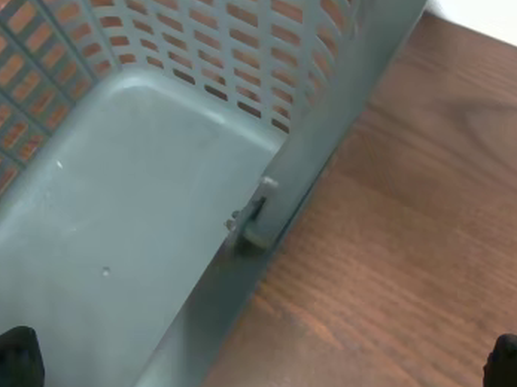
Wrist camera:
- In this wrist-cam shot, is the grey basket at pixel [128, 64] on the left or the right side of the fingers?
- Left
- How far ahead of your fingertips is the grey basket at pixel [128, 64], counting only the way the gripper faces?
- 393 mm
